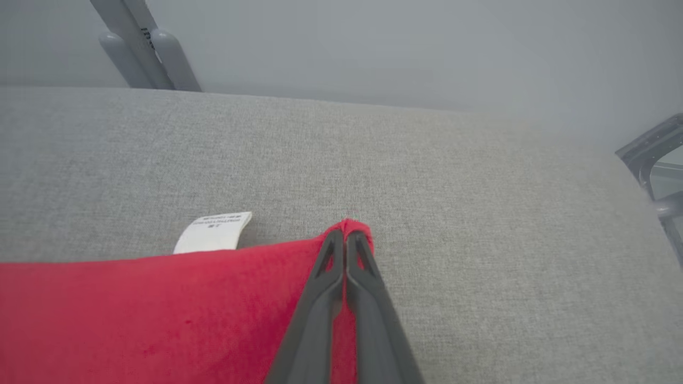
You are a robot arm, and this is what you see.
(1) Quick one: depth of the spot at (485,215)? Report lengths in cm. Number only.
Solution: 15.2
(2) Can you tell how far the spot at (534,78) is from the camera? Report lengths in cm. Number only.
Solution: 38.6
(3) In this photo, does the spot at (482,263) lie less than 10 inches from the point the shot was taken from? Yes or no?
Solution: yes
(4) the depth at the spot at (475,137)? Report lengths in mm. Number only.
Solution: 182
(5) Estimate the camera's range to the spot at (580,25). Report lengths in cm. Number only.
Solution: 31.2
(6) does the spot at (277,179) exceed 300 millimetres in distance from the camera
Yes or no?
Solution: no
